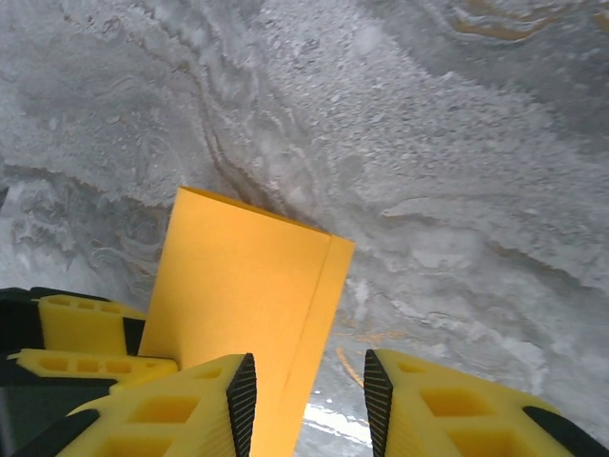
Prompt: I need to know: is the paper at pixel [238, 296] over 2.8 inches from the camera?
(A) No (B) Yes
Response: B

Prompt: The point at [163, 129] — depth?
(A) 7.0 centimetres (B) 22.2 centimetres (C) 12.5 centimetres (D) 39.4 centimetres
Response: B

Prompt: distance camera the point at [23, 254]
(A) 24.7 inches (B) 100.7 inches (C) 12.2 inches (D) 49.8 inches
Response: C

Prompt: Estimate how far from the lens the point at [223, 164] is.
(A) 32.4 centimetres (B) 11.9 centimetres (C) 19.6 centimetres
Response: C

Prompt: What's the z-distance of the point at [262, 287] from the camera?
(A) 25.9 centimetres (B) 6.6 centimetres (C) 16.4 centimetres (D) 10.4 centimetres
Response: C

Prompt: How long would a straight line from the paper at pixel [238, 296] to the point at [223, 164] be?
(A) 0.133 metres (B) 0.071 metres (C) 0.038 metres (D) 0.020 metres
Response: B

